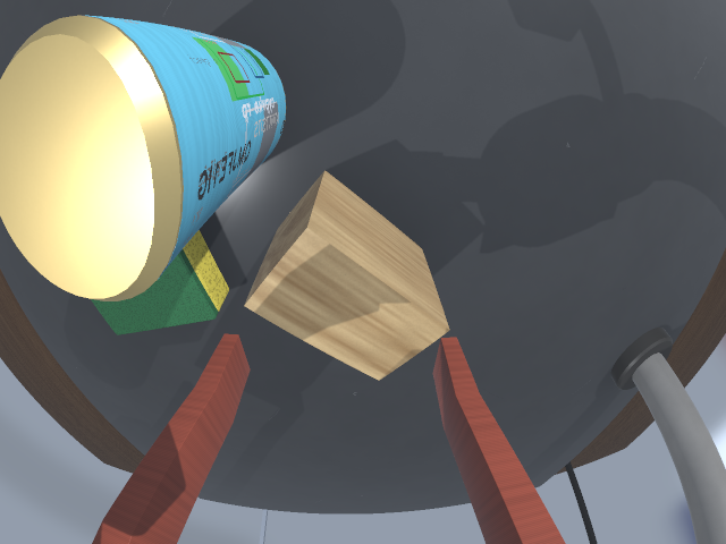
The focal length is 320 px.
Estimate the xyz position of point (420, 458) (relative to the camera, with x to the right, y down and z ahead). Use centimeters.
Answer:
(7.4, 24.2, 35.8)

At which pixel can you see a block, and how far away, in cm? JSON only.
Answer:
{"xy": [348, 282], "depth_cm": 11.3}

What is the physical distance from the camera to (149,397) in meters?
0.281

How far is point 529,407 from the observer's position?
0.301 m

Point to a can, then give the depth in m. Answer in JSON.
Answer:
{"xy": [126, 145], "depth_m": 0.043}

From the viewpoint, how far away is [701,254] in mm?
190

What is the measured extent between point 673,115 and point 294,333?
0.280m

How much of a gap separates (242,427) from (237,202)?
0.864 ft

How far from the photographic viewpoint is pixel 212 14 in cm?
10.6

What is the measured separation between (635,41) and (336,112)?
193 mm

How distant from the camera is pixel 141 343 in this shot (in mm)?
230

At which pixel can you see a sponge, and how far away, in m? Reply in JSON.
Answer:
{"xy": [172, 295], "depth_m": 0.162}

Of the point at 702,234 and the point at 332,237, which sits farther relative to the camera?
the point at 702,234

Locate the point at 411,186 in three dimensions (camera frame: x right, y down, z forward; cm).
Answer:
(2.6, -4.5, 16.2)

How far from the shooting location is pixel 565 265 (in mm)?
194

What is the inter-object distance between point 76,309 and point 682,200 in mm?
540

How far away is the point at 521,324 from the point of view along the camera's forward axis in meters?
0.224

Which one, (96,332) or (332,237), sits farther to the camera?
(96,332)

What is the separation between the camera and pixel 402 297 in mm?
117

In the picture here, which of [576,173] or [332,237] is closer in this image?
[332,237]
